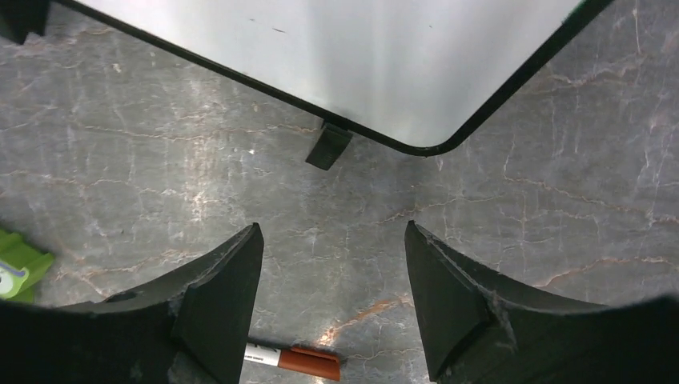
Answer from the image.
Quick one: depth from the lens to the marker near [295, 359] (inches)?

8.8 inches from the camera.

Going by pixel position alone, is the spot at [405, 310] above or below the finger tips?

The spot at [405, 310] appears below the finger tips in the picture.

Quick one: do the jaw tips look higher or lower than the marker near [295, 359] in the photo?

In the photo, the jaw tips appear higher than the marker near [295, 359].

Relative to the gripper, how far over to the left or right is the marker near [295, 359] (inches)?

1.0 inches left or so.

